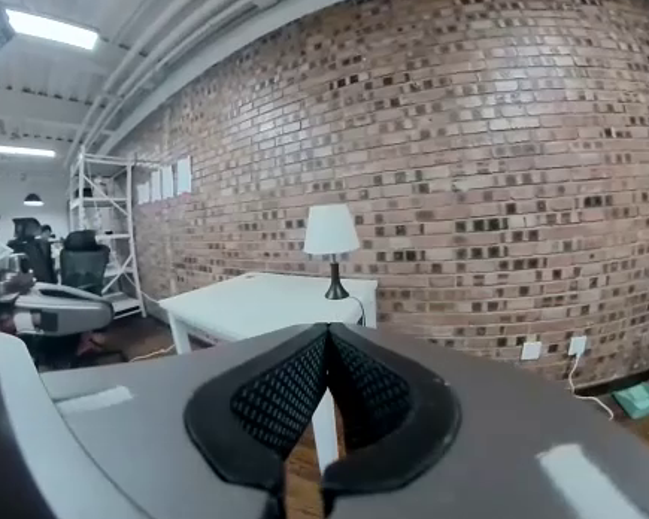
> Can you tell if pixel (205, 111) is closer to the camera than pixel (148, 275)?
Yep
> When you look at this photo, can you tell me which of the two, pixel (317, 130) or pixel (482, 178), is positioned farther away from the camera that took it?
pixel (317, 130)
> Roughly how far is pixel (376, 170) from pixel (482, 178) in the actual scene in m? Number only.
0.480
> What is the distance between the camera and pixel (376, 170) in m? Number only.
0.986
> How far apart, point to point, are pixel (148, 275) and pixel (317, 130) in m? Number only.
2.489
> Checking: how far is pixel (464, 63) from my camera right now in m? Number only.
0.680
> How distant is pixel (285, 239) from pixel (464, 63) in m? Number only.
1.311
